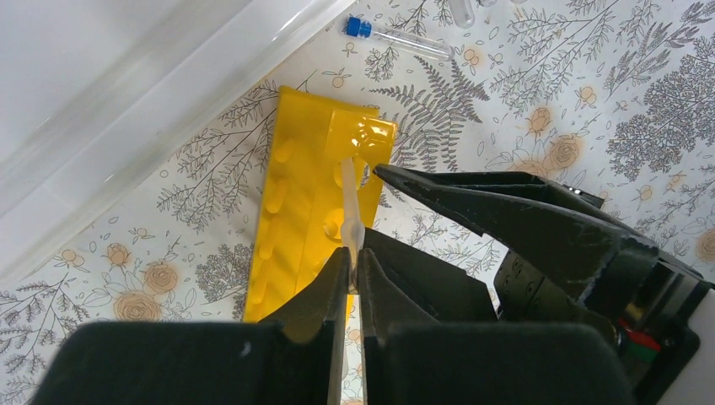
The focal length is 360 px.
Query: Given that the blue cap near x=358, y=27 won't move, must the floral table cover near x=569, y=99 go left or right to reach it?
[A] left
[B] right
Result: A
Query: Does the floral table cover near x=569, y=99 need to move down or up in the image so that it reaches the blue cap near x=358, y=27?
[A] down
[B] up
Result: B
